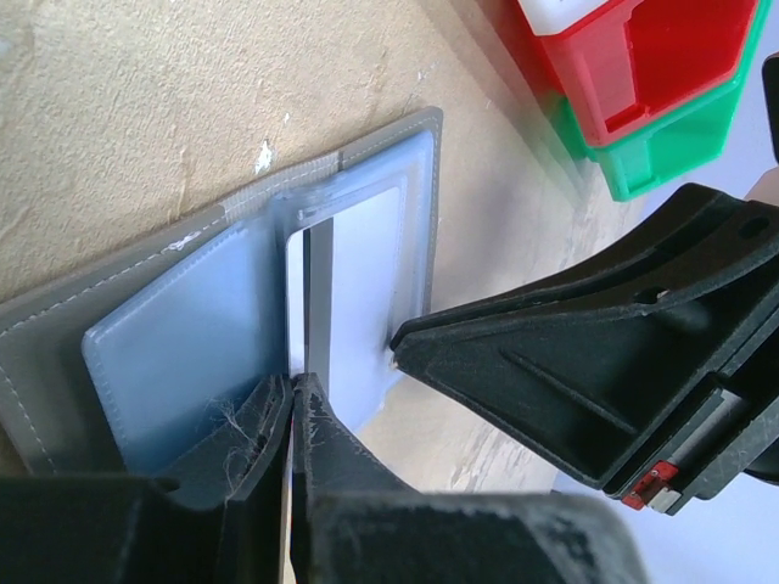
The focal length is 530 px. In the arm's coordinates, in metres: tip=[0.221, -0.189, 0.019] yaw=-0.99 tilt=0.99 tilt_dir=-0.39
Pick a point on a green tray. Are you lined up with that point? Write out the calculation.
Green tray: at (679, 142)
Spot straight below the gripper: (263, 373)
Error right in the image ≈ 0.333 m
Error up in the image ≈ 0.058 m
Image right, in the arm's axes = (cos(yaw), sin(yaw)) = (cos(-0.99), sin(-0.99)) = (0.549, -0.836)
Image up, in the arm's axes = (-sin(yaw), cos(yaw)) = (0.836, 0.549)
Move = error right · image right + error up · image up = 0.333 · (0.549, -0.836) + 0.058 · (0.836, 0.549) = (0.231, -0.247) m
Goal = tip + move = (0.221, -0.189) + (0.231, -0.247) = (0.452, -0.436) m
Length of the move = √(0.231² + (-0.247)²) = 0.338 m
Lined up (within 0.02 m)? 0.338 ≥ 0.02, so no
